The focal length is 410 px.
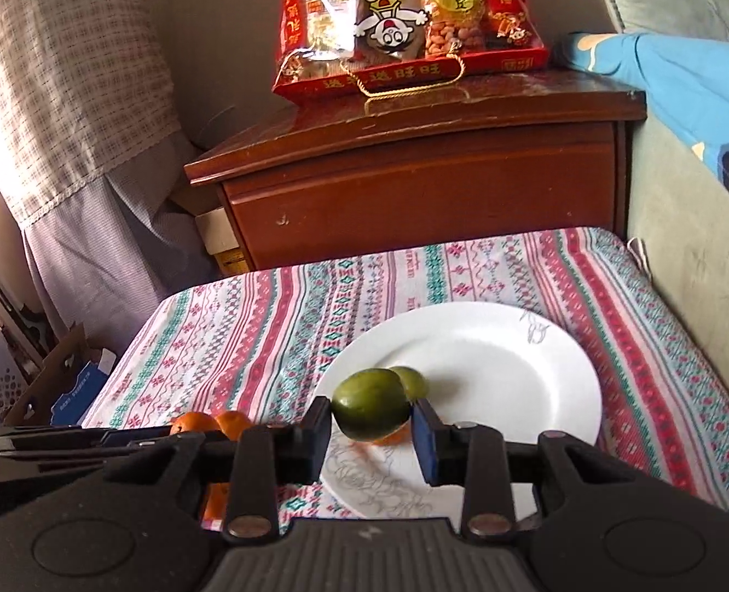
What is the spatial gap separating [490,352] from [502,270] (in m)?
0.112

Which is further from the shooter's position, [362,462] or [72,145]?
[72,145]

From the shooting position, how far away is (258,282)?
1.512 feet

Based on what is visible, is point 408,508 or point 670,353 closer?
point 408,508

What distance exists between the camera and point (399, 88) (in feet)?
1.714

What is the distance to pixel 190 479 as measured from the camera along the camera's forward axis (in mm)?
71

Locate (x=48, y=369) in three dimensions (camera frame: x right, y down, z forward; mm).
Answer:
(-527, 115, 521)

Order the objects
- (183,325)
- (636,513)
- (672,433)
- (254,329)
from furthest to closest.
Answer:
(183,325) > (254,329) > (672,433) > (636,513)

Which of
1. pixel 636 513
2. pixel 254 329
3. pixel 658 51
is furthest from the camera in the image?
pixel 254 329

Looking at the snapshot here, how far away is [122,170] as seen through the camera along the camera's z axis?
53.8cm

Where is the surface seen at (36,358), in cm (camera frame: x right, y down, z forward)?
(-72.8, 13.0, 67.9)

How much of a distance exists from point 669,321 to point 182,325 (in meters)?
0.507

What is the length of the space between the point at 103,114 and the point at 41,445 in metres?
0.557

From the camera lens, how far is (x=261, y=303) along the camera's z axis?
1.463 feet

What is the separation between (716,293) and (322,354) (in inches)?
12.99

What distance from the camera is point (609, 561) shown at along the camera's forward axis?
41 millimetres

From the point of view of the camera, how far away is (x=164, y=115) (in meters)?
0.617

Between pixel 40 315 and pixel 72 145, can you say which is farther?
pixel 40 315

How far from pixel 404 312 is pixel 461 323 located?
64mm

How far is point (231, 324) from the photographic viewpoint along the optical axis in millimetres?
435

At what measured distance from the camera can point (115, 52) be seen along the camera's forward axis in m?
0.488

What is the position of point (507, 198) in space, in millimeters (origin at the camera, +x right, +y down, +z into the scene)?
(147, -101, 394)

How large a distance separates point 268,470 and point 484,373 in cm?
24.3
